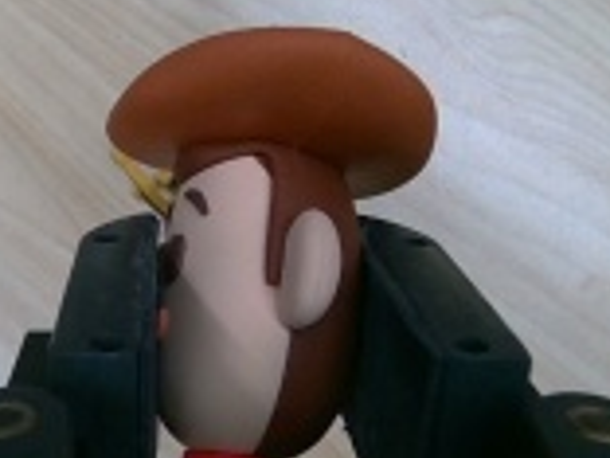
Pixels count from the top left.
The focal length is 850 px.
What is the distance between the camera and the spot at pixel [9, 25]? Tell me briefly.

Close to 279 mm.

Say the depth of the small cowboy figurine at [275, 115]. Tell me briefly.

Maybe 90 mm.

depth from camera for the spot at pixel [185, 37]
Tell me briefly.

291 mm or so.

